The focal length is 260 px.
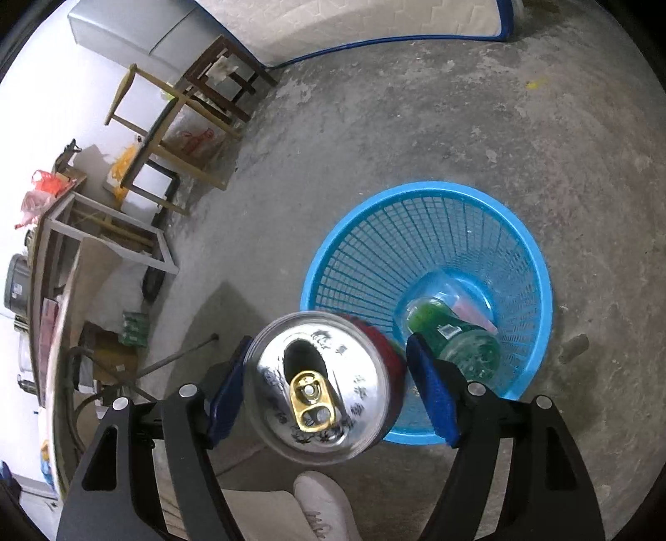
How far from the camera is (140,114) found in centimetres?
133.3

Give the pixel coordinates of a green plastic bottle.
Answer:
(462, 345)

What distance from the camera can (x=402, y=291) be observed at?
35.0cm

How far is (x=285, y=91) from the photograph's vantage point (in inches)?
39.50

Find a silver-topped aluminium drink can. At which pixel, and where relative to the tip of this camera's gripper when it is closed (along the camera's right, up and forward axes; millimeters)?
(320,387), offset (-4, -1, -50)

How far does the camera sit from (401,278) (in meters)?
0.339

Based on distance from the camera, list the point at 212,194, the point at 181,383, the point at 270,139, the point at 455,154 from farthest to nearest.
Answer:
1. the point at 212,194
2. the point at 270,139
3. the point at 181,383
4. the point at 455,154

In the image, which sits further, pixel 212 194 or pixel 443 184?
pixel 212 194

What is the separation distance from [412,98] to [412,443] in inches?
29.97

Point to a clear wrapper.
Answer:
(465,303)

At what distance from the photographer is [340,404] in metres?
0.079

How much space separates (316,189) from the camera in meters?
0.661

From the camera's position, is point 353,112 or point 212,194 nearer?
point 353,112

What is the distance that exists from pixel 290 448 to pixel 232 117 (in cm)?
162.5

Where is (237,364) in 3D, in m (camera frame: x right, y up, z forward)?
(-0.036, -0.035, 0.091)

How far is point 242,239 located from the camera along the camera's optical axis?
791 mm

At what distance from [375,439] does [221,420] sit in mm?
53

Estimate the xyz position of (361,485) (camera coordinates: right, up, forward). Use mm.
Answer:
(62, -416, 375)

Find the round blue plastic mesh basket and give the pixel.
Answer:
[416, 232]

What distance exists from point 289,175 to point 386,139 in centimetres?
32.2

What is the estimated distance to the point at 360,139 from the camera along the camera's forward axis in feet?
2.041
